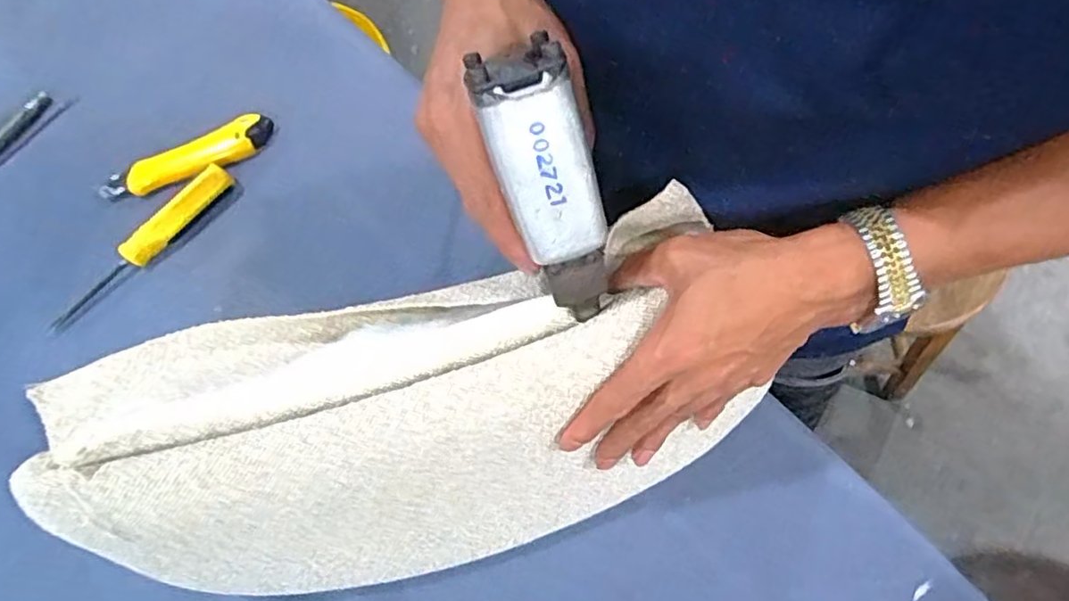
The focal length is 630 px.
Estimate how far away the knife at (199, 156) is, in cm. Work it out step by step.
Opposite edges: (105, 197), (274, 122)
Real size across the line of sight ≈ 17.7 cm
Size in the image = √((274 - 105)² + (197 - 122)²) = 185 px
Distance = focal length · real size / size in the image = 630 · 17.7 / 185 = 60.3 cm
